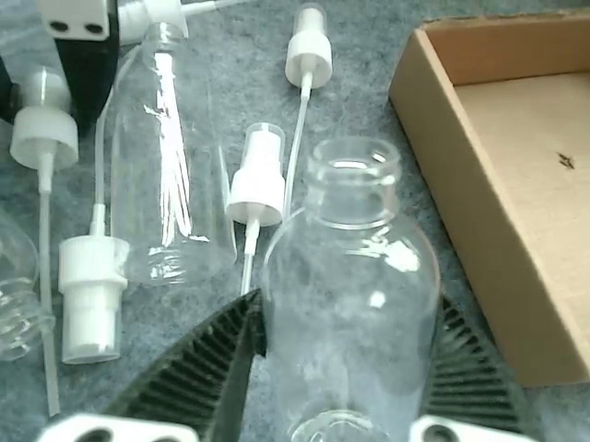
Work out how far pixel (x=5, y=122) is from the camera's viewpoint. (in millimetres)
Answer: 182 mm
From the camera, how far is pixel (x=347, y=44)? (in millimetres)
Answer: 234 mm
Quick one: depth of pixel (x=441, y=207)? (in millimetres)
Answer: 193 mm
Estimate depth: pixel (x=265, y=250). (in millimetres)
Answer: 178 mm
